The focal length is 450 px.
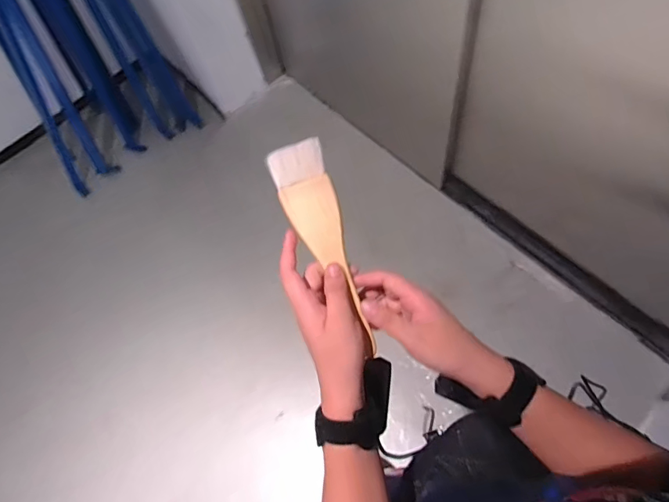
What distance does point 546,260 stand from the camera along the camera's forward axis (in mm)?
1507

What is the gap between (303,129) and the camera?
7.048 feet

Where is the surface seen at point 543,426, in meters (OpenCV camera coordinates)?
(0.173, 0.145, 0.371)

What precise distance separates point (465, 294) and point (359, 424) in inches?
45.41

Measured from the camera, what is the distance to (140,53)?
187.5cm

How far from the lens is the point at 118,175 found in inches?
81.71

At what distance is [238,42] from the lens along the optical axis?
1883mm

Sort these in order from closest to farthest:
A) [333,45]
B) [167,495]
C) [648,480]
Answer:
[648,480] < [167,495] < [333,45]

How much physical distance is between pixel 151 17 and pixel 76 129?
57.3cm

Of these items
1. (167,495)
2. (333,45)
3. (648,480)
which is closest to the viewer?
(648,480)

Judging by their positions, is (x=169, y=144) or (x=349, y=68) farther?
(x=169, y=144)

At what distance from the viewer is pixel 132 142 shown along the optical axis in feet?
6.691

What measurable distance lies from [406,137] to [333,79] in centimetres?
39.6

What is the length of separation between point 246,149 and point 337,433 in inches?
79.05

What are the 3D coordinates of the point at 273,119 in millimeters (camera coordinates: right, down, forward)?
(-291, -621, 2130)

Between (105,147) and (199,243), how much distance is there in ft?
2.057

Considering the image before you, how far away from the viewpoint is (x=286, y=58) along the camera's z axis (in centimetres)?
192.6

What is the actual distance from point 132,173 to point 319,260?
1.979 meters

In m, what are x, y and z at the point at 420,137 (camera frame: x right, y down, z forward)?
(0.324, -0.427, 1.697)

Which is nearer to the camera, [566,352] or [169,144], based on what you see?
[566,352]

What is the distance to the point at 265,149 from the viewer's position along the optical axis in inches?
86.34

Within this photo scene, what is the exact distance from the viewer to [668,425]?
3.809 ft

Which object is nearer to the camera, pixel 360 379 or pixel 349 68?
pixel 360 379
